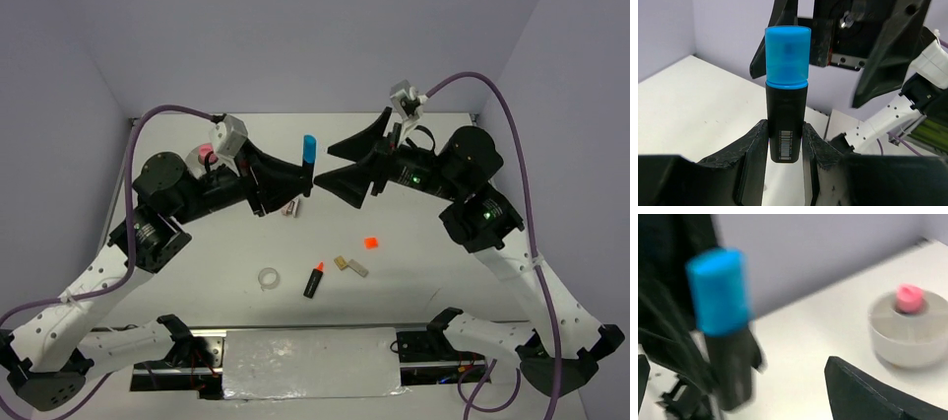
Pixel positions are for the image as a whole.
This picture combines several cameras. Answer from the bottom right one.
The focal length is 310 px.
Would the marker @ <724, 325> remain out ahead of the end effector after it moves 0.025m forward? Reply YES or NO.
NO.
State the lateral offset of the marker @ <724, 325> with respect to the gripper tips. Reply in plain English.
0.005m left, more or less.
